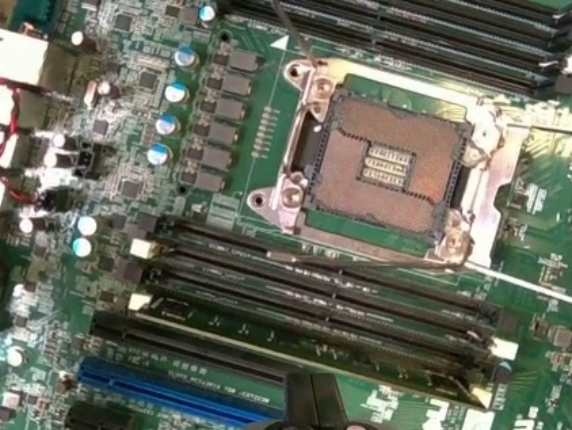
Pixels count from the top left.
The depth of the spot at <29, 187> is 223 mm.
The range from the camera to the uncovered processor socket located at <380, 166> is 224 mm.
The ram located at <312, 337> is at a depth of 227 mm.
